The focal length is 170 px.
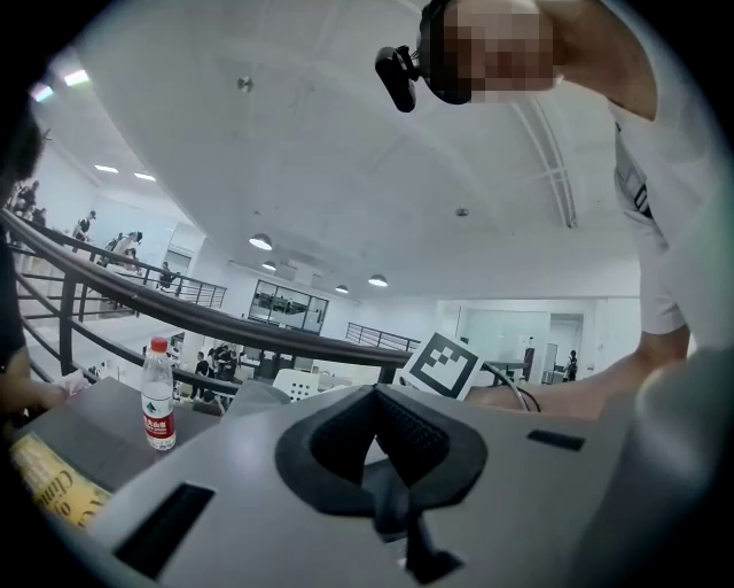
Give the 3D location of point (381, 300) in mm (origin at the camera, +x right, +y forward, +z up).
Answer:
(470, 6182, -170)

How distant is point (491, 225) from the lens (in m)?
2.814

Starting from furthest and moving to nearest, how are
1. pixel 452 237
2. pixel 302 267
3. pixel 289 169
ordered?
1. pixel 302 267
2. pixel 452 237
3. pixel 289 169

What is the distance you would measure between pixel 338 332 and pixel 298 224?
4118 millimetres

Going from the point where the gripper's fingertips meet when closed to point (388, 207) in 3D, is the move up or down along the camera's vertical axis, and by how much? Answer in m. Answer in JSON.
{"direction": "up", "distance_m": 1.810}

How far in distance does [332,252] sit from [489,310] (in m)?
5.071

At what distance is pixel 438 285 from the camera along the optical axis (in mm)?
4036

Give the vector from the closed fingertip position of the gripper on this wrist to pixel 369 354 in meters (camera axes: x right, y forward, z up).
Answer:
(-0.002, 0.564, -0.183)

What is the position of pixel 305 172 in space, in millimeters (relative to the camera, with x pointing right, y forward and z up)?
(-1131, 2633, 2222)

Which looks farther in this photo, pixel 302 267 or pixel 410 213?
pixel 302 267

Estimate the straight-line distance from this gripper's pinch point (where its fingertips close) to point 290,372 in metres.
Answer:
0.306

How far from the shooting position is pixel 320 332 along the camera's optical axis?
6.370m

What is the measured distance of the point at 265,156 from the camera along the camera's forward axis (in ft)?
7.404

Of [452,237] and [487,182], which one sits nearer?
[487,182]

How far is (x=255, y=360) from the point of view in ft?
18.834

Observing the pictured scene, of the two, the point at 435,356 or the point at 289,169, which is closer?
the point at 435,356

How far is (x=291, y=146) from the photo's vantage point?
2109mm

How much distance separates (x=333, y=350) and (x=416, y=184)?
2969 millimetres

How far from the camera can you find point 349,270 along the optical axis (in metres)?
6.272

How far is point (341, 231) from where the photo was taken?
4.243 meters

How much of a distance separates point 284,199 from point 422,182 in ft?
9.422

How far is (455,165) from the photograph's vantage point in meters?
1.986

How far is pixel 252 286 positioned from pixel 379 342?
5074mm

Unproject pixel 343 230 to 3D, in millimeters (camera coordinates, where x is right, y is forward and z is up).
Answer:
(-626, 4176, 1653)

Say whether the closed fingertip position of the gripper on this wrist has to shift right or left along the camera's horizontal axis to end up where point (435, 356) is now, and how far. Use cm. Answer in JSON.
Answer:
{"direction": "right", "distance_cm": 5.6}

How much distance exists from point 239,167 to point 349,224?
266.7 centimetres

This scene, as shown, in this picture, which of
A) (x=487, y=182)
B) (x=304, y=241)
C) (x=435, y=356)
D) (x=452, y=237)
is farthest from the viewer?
(x=304, y=241)
